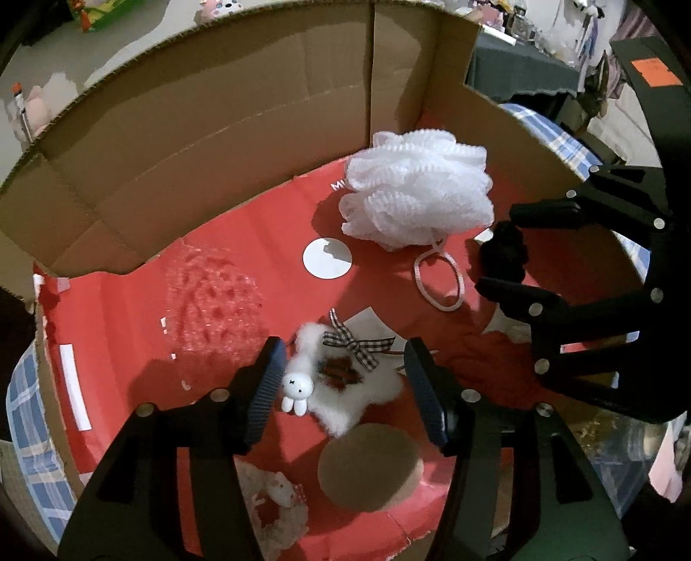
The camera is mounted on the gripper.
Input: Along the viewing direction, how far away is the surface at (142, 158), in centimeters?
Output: 11.1 cm
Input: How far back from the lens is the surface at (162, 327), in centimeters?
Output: 14.8 cm
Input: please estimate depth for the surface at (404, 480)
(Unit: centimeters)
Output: 10.5 cm
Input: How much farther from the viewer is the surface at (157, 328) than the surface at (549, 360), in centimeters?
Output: 6.6 cm
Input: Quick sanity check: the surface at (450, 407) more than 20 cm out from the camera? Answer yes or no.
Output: no
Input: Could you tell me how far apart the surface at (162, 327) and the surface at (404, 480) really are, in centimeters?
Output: 17.5 cm
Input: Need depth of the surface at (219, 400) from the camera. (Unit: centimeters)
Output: 7.2 cm
